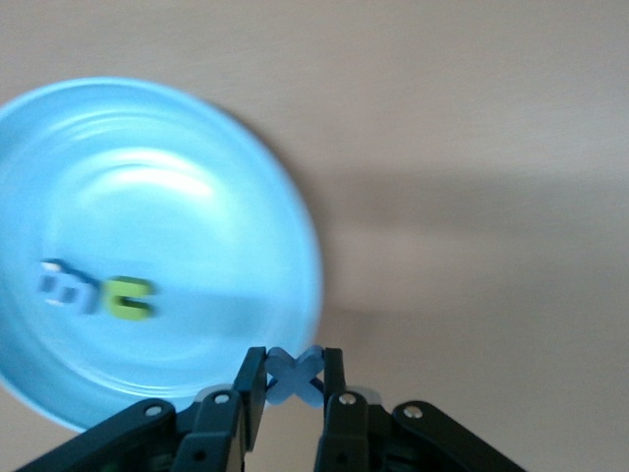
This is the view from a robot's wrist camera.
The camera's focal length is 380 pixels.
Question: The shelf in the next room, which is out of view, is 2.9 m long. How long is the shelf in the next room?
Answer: The shelf in the next room is 2.9 m long.

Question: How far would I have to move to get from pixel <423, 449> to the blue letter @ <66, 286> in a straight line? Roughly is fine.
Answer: 0.21 m

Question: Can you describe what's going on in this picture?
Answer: A black two-fingered gripper is holding a small blue X-shaped piece near a light blue plate on a plain beige surface. On the plate are a blue piece and a green piece that look like letters, and the image is somewhat blurry.

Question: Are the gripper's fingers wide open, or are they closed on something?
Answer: The gripper is closed on a small object held between its fingertips.

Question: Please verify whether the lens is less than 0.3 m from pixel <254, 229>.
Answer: Yes

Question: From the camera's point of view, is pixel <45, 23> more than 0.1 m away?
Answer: Yes

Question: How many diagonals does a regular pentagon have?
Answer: A regular pentagon has five diagonals.

